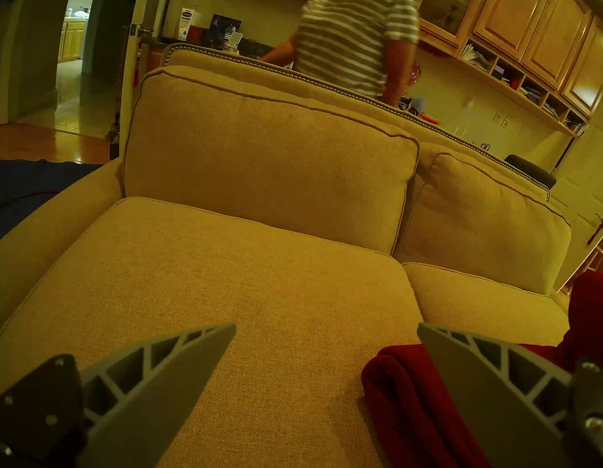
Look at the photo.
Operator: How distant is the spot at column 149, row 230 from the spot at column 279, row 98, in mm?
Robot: about 375 millimetres
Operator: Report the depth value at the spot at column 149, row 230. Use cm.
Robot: about 44.0 centimetres
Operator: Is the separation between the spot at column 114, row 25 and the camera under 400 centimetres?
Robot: yes
